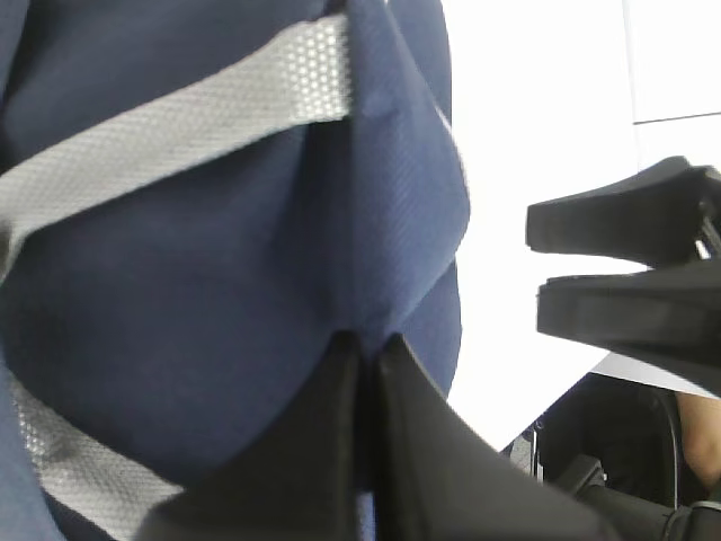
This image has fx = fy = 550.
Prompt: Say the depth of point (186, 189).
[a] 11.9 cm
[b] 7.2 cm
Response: a

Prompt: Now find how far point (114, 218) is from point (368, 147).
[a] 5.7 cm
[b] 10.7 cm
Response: a

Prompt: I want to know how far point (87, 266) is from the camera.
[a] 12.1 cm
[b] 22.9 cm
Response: a

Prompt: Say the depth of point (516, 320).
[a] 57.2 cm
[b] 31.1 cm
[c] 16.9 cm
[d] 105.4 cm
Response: a

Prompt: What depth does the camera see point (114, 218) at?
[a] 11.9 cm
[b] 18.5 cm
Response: a

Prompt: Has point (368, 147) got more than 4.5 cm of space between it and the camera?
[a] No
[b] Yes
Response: b

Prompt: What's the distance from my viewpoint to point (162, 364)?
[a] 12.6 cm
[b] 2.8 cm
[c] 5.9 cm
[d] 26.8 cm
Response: a

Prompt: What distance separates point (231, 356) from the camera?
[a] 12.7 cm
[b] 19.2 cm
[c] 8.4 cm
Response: a

